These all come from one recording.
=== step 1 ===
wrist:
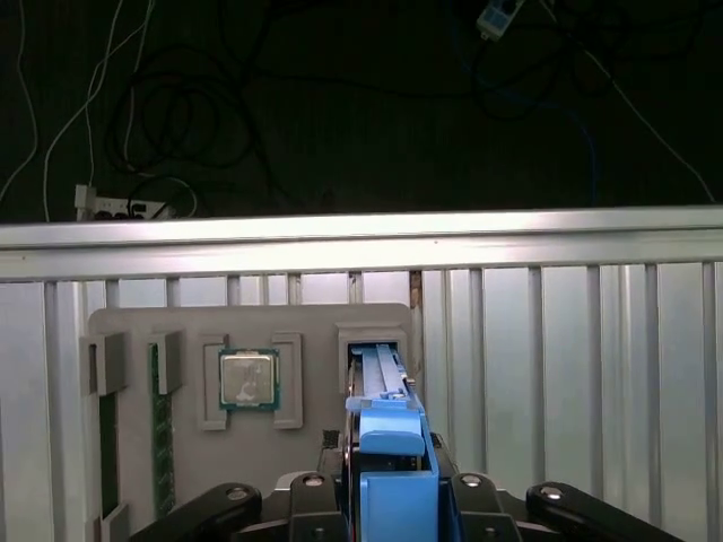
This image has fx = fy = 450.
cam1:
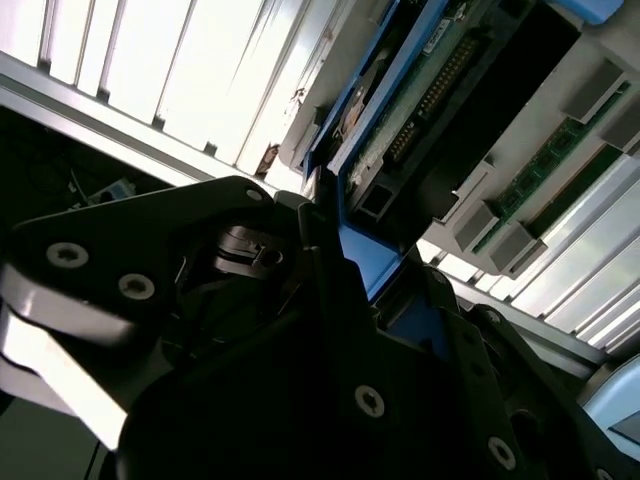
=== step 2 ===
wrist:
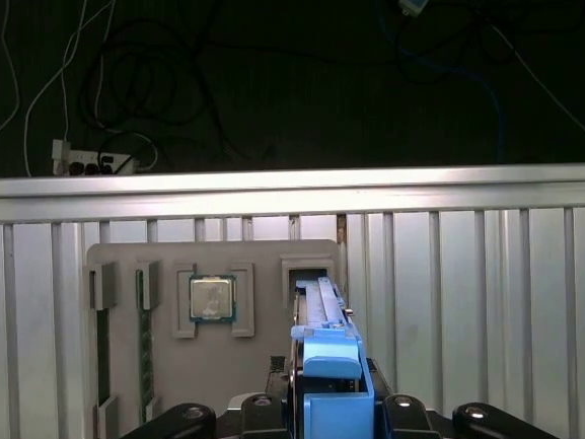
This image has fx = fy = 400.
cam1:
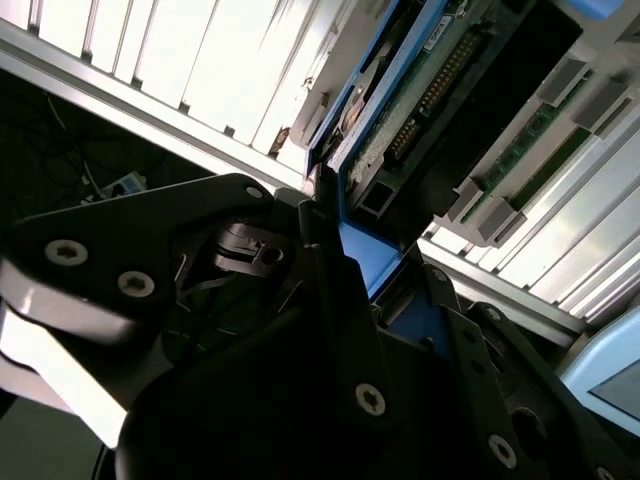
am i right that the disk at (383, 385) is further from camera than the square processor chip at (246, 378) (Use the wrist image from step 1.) no
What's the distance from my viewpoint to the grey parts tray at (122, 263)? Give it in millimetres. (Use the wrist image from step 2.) approx. 326 millimeters
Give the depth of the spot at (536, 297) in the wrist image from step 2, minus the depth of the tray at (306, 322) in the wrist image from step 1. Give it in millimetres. 52 millimeters
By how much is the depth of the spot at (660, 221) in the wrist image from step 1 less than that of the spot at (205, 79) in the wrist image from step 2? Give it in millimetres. 868 millimeters
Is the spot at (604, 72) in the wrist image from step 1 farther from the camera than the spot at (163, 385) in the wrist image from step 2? yes
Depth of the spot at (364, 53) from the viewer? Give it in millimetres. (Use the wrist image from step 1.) approx. 1109 millimeters
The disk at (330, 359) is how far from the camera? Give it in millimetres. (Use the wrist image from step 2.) approx. 119 millimeters
